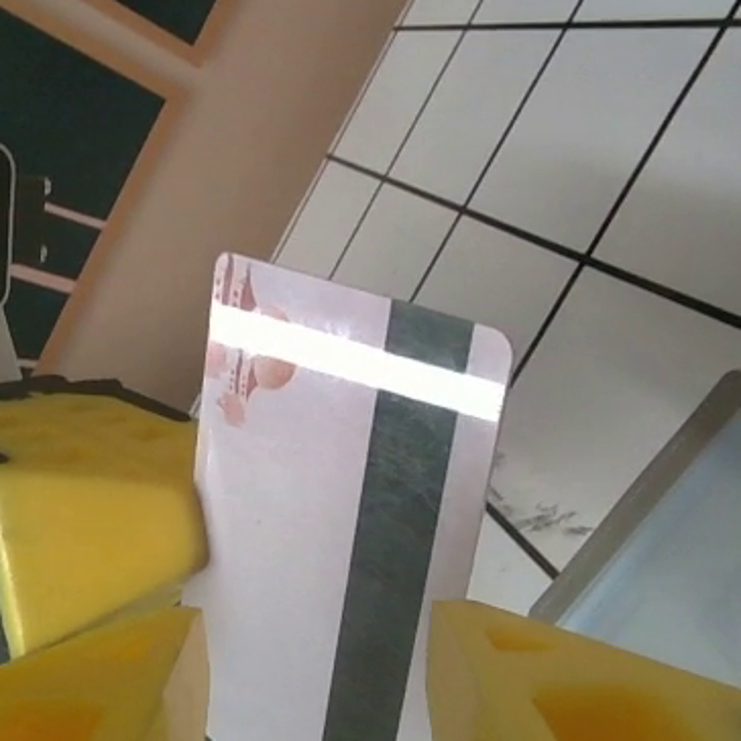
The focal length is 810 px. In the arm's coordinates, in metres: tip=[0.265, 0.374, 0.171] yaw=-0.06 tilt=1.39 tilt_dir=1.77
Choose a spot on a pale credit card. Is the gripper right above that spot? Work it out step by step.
Pale credit card: pixel (343, 524)
Where the gripper would land: right of the image
Offset right in the image ≈ -0.004 m
Offset up in the image ≈ 0.022 m
Image right, in the arm's axes = (cos(yaw), sin(yaw)) = (cos(-0.06), sin(-0.06)) = (0.998, -0.060)
Image up, in the arm's axes = (-sin(yaw), cos(yaw)) = (0.060, 0.998)
Move = offset right · image right + offset up · image up = -0.004 · (0.998, -0.060) + 0.022 · (0.060, 0.998) = (-0.003, 0.022) m
Goal = tip + move = (0.265, 0.374) + (-0.003, 0.022) = (0.262, 0.396) m
Distance to move = √((-0.003)² + 0.022²) = 0.022 m
Lined up (within 0.02 m)? 0.022 ≥ 0.02, so no
